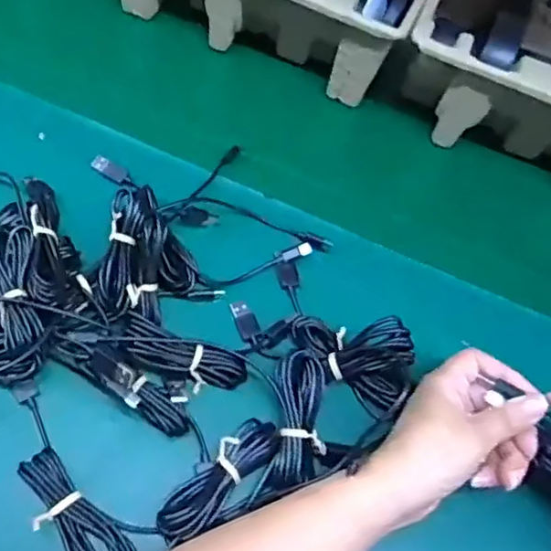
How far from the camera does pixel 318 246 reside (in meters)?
0.50

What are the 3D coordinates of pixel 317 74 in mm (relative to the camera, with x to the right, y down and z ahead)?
(39, -196, 590)

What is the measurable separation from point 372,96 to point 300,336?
0.26m

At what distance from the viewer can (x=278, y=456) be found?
1.364ft

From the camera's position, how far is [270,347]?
1.511ft

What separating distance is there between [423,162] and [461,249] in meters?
0.11

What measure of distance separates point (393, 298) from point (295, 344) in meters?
0.09

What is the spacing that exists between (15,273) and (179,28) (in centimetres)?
31.9

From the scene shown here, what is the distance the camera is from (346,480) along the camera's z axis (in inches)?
15.03

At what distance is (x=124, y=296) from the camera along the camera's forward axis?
43.5cm

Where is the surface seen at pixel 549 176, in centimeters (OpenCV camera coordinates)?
(25.0, -9.5, 59.9)

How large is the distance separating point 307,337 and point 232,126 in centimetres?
25.8

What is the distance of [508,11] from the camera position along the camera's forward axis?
20.63 inches

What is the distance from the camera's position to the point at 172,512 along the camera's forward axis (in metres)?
0.39

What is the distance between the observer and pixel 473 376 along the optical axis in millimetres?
430

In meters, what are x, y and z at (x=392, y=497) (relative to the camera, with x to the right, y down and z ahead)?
(0.063, 0.122, 0.381)

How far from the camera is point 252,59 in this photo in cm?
58.9

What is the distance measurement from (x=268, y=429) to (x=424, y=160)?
1.089ft
